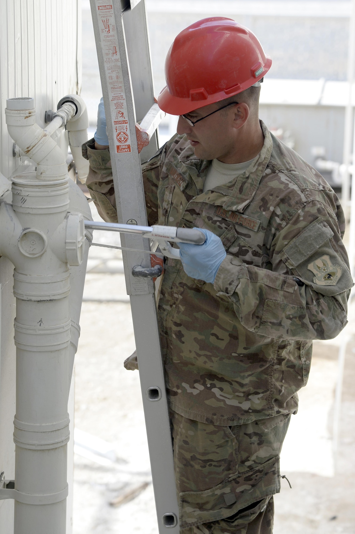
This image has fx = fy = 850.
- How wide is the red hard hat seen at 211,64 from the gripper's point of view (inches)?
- My estimate is 7.8 inches.
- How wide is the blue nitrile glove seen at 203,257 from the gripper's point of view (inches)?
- My estimate is 4.4 inches.
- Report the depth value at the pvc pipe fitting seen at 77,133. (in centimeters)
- It's about 244.4 centimeters away.
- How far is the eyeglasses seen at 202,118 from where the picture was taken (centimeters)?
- It's 212.5 centimeters away.
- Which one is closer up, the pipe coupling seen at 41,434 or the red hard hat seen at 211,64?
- Going with the pipe coupling.
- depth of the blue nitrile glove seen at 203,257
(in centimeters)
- The blue nitrile glove seen at 203,257 sits about 203.1 centimeters away.
